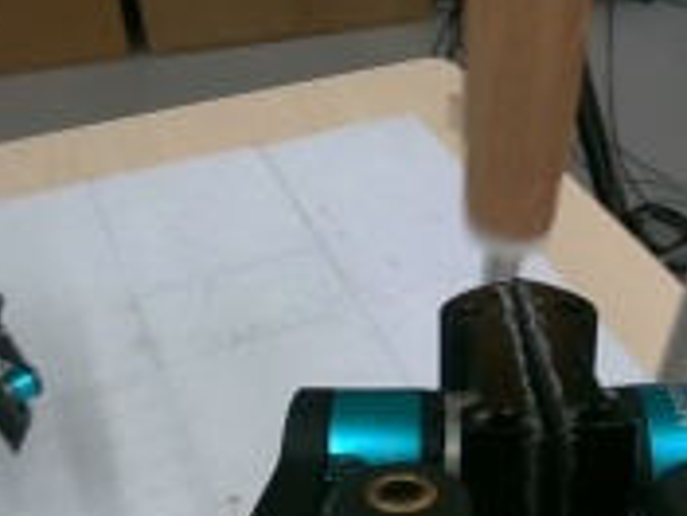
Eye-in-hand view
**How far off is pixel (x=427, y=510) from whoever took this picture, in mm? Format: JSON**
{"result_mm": 66}

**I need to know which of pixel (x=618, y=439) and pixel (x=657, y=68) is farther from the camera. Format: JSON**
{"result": "pixel (x=657, y=68)"}

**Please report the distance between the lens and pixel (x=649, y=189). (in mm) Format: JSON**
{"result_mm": 1738}

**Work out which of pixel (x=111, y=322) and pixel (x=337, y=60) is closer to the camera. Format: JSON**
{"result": "pixel (x=111, y=322)"}

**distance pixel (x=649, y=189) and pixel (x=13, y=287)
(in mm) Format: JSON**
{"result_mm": 1464}

